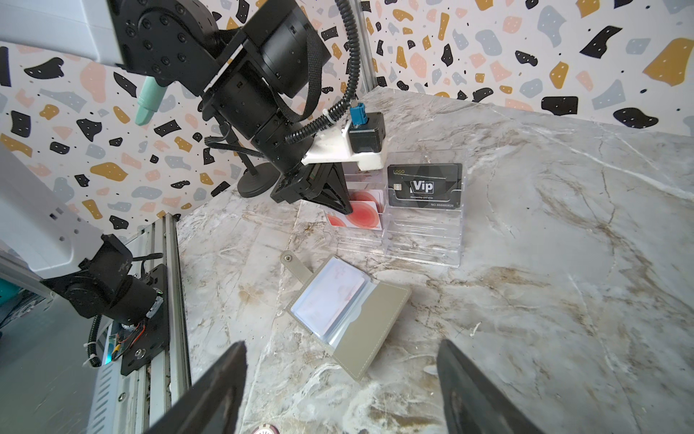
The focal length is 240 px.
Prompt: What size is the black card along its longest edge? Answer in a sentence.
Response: At its longest, the black card measures roughly 90 millimeters.

